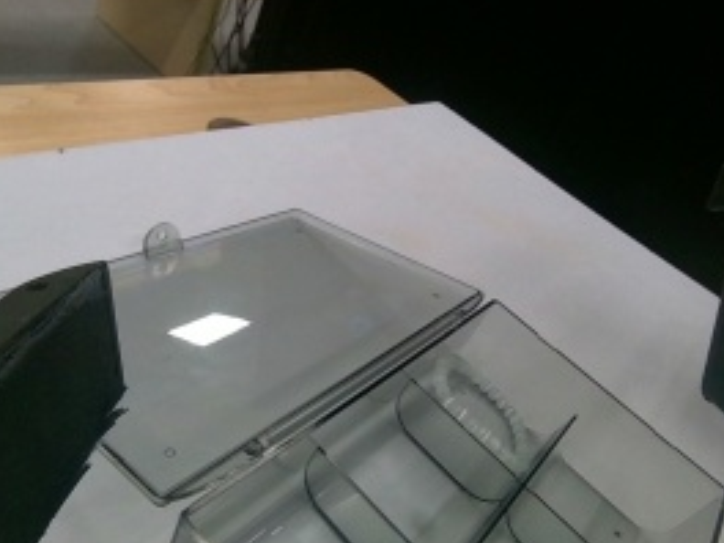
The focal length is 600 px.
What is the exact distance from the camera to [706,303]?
1.588 feet

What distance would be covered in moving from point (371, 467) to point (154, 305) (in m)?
0.12

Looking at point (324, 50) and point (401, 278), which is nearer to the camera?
point (401, 278)

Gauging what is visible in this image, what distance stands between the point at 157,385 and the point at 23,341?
0.578ft

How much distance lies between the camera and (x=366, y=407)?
0.790ft

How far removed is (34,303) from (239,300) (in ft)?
0.70

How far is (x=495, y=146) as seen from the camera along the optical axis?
1.860 feet

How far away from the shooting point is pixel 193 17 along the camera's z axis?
176.2 cm

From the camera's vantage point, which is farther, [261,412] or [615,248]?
[615,248]

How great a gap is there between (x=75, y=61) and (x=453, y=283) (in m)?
1.85

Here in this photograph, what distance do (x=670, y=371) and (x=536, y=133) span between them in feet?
2.42

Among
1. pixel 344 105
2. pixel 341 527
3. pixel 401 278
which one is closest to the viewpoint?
pixel 341 527

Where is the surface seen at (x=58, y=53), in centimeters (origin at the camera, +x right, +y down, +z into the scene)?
(-91.9, -66.1, 177.2)

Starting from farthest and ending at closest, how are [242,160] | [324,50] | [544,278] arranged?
[324,50] > [544,278] > [242,160]

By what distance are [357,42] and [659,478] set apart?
48.31 inches

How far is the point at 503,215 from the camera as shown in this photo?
1.535 ft

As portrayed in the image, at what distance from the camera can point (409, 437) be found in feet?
0.84

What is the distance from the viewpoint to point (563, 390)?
272 millimetres

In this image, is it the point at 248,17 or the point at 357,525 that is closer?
the point at 357,525

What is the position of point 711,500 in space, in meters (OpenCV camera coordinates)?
(0.141, 0.093, 0.242)

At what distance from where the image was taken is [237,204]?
0.34 m

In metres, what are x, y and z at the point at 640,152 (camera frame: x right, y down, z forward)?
(0.431, -0.185, 0.930)

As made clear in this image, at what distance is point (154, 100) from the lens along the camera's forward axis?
0.44 meters
